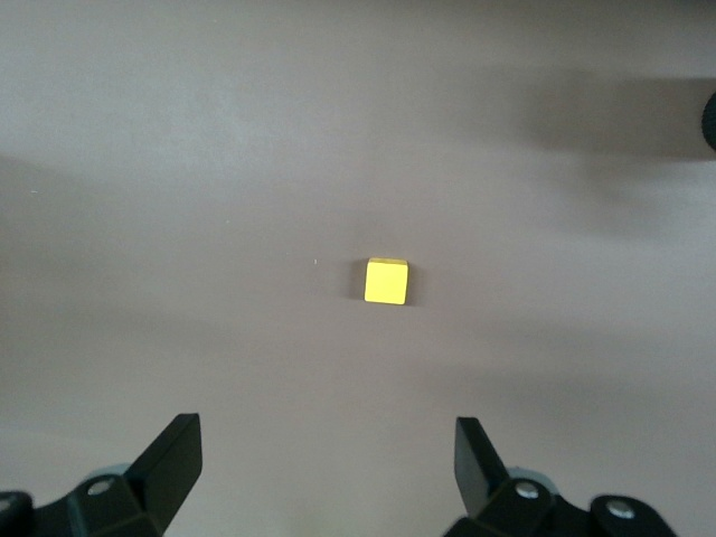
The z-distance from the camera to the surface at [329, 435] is 62.4 cm.
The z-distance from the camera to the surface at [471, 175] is 55.6 cm.
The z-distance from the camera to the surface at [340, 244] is 58.2 cm.
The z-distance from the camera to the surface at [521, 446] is 60.6 cm.
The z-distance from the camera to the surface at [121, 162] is 58.6 cm.
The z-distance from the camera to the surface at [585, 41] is 52.3 cm.
